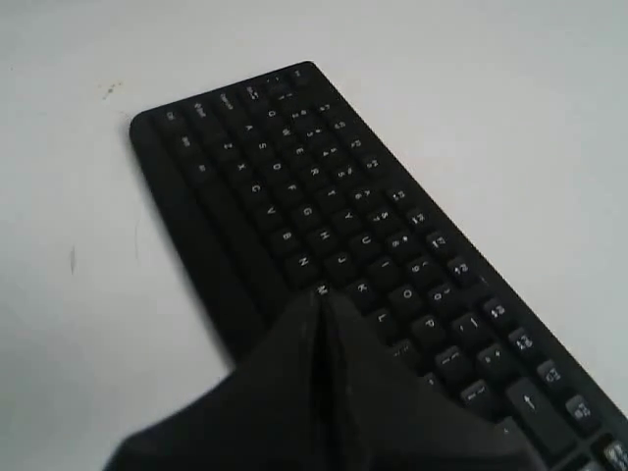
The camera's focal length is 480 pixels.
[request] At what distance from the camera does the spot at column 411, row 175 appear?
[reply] 32.7 centimeters, roughly.
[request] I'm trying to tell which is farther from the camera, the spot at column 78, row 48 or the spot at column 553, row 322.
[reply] That would be the spot at column 78, row 48.
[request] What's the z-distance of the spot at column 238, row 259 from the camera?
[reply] Depth: 25.9 centimeters.
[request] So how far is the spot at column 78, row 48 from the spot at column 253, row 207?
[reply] They're about 21.0 centimeters apart.
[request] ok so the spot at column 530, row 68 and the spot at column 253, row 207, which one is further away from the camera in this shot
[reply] My answer is the spot at column 530, row 68.
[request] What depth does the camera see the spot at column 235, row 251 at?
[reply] 26.1 centimeters from the camera.
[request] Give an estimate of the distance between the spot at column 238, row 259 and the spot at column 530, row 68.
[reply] Straight line: 30.8 centimeters.
